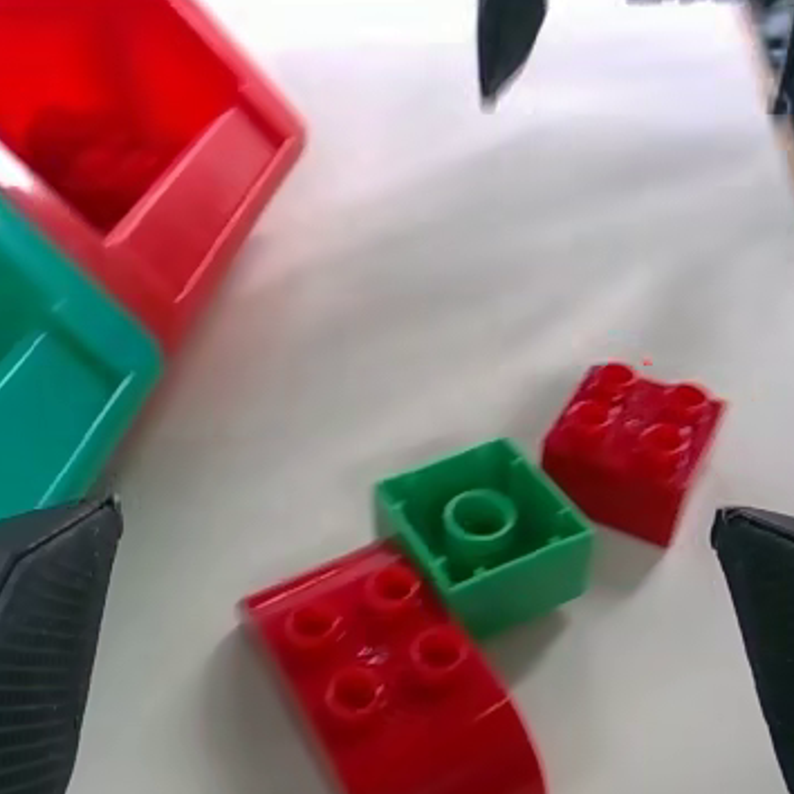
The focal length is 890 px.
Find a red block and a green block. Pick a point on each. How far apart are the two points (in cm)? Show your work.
Red block: pixel (418, 732), depth ≈ 14.0 cm
Green block: pixel (483, 523), depth ≈ 17.8 cm
Offset in the image plane ≈ 3.5 cm
Depth offset = 17.8 - 14.0 = 3.8 cm
Total distance = sqrt(offset in the image plane^2 + depth offset^2) = sqrt(3.5^2 + 3.8^2) = 5.2 cm
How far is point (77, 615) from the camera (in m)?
0.088
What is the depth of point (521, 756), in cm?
13.9
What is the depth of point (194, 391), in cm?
23.4
